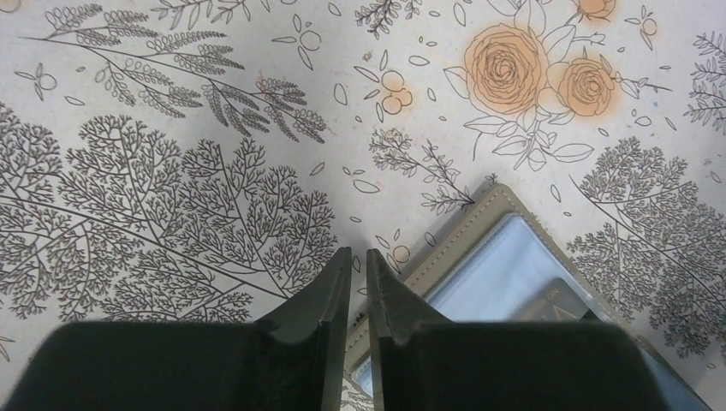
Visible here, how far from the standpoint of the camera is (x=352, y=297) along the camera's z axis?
153mm

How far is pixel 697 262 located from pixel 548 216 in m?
0.085

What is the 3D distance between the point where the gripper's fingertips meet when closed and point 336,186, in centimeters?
3.0

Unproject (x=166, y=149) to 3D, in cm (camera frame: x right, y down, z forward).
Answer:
(-7.6, -2.3, 13.9)

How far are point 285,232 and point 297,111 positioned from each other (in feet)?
0.159

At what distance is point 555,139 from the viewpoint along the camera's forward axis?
0.165m

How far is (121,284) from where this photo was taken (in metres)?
0.138

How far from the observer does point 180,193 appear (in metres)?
0.141

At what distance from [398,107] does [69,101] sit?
0.124 meters

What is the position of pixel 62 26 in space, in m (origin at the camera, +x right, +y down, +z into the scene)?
(-0.110, -0.067, 0.133)

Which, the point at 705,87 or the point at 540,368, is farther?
the point at 705,87

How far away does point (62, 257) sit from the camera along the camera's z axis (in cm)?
13.5

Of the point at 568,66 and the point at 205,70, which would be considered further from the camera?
the point at 568,66

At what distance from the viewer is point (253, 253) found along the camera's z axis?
0.146 meters

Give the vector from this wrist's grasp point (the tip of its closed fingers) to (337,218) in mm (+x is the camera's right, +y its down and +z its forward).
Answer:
(-9, -15, 1)

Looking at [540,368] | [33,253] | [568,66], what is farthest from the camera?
[568,66]

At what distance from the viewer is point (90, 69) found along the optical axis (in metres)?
0.134

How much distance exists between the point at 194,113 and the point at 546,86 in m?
0.149

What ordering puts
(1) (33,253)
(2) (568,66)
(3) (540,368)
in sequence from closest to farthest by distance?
1. (3) (540,368)
2. (1) (33,253)
3. (2) (568,66)

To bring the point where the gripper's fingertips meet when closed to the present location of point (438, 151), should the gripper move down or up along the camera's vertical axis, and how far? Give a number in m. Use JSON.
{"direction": "up", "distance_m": 0.043}

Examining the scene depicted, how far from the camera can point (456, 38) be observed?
0.156m

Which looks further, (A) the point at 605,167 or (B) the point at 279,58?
(A) the point at 605,167

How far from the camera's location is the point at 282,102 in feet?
0.478

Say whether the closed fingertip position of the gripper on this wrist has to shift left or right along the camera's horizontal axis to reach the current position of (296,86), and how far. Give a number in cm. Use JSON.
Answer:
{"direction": "left", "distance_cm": 2.5}

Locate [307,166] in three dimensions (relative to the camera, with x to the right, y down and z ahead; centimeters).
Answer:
(-2.3, -1.7, 14.8)

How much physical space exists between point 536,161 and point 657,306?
96 millimetres

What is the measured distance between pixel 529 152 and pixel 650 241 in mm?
76
